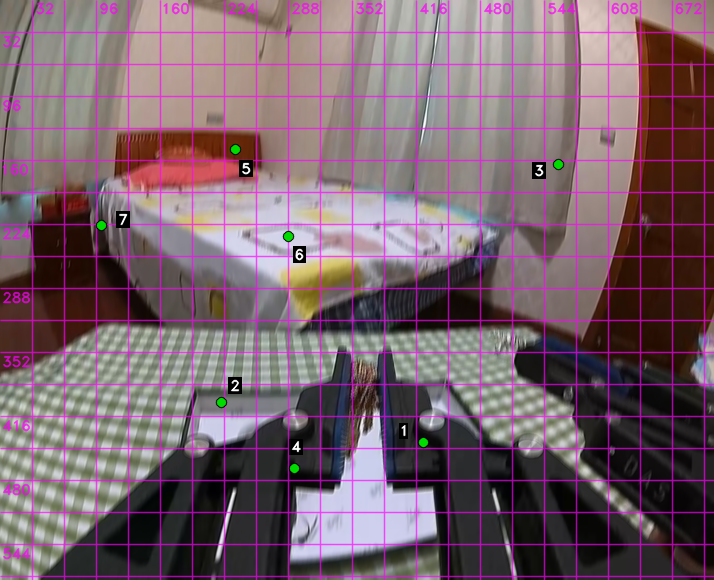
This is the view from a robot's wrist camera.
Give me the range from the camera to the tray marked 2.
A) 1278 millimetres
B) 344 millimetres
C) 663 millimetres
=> B
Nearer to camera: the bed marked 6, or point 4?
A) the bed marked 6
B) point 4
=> B
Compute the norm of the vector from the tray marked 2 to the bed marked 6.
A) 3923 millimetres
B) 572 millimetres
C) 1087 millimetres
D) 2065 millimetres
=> B
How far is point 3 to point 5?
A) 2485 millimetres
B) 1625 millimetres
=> A
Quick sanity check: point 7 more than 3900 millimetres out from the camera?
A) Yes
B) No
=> B
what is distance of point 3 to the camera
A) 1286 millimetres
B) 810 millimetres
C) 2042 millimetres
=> A
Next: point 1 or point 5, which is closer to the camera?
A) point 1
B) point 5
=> A
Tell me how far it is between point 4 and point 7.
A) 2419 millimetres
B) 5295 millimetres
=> A
